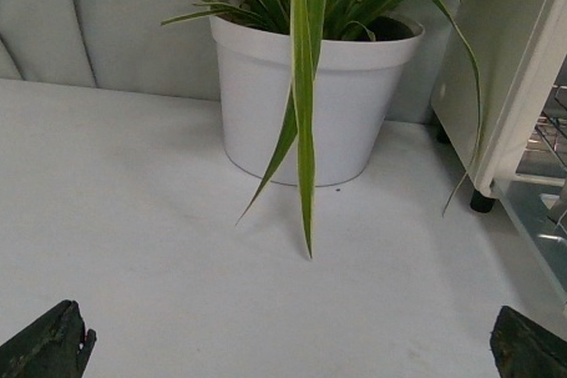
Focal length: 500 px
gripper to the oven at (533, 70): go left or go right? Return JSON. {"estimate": "right"}
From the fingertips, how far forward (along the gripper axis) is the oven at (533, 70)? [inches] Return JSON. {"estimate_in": 10.1}
